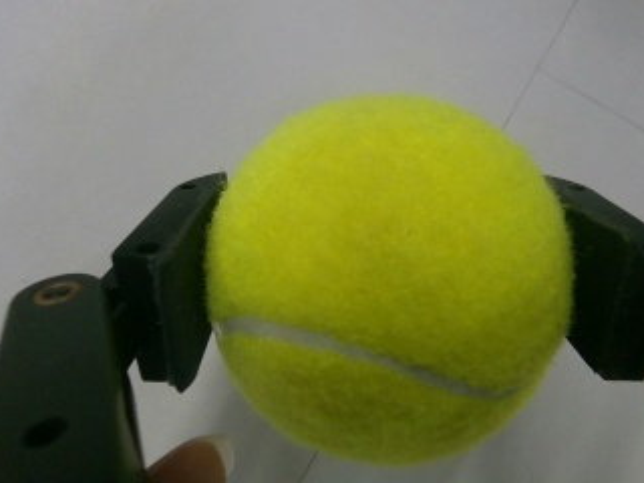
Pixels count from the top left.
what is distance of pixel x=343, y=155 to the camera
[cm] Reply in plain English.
7.2 cm or so.
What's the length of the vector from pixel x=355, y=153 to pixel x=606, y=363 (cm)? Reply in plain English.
approx 6.3 cm
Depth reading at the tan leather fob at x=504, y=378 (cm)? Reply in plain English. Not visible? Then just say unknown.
unknown
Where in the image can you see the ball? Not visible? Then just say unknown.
x=387, y=276
